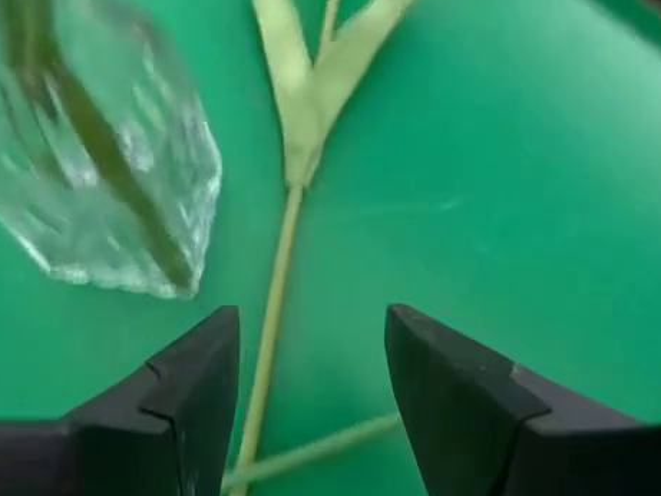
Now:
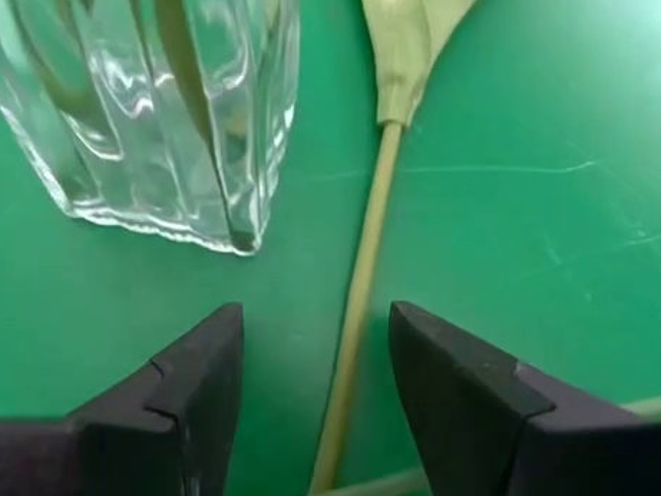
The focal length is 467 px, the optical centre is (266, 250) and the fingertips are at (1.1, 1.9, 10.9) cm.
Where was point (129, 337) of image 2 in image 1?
[99, 368]
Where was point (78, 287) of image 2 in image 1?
[58, 333]
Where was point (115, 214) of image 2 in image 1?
[85, 275]
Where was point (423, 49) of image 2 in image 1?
[317, 124]
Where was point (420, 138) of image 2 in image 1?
[321, 193]
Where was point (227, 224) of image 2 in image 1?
[166, 279]
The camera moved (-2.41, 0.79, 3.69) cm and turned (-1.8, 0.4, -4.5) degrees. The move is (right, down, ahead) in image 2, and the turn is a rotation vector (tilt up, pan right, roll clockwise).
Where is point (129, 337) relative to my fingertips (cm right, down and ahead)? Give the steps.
Same point in image 1: (99, 368)
Lens distortion: small
Corrected for the turn = (99, 368) rotated by (1.8, -0.4, 4.5) degrees = (88, 339)
Disparity in x = 88 - 129 = -41 px
Pixels from centre = 88 - 266 = -178 px
Depth = (focal length × move right - pixels from centre × move ahead) / disparity = (467 × (-2.41) - (-178) × 3.69) / (-41) = (-1125.47 - (-656.82)) / (-41) = -468.65 / (-41) = 11.4 cm
Right of the camera = (x - centre x) × depth / focal length = (129 - 266) × 11.4 / 467 = -3.3 cm
Down from the camera = (y - centre y) × depth / focal length = (337 - 250) × 11.4 / 467 = 2.1 cm
From the fingertips = (right, down, depth) - fingertips = (-3.3, 2.1, 11.4) - (1.1, 1.9, 10.9) = (-4.4, 0.2, 0.5) cm
If I closed now, would that point be between the fingertips? maybe
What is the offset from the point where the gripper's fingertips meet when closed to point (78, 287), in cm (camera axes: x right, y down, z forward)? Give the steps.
Same point in image 1: (58, 333)
Lens distortion: small
Corrected for the turn = (58, 333) rotated by (1.8, -0.4, 4.5) degrees = (50, 302)
Disparity in x = 50 - 78 = -28 px
Pixels from centre = 50 - 266 = -216 px
Depth = (focal length × move right - pixels from centre × move ahead) / disparity = (467 × (-2.41) - (-216) × 3.69) / (-28) = (-1125.47 - (-797.04)) / (-28) = -328.43 / (-28) = 11.7 cm
Right of the camera = (x - centre x) × depth / focal length = (78 - 266) × 11.7 / 467 = -4.7 cm
Down from the camera = (y - centre y) × depth / focal length = (287 - 250) × 11.7 / 467 = 0.9 cm
From the fingertips = (right, down, depth) - fingertips = (-4.7, 0.9, 11.7) - (1.1, 1.9, 10.9) = (-5.8, -1.0, 0.8) cm
If I closed now, would that point be between the fingertips? no
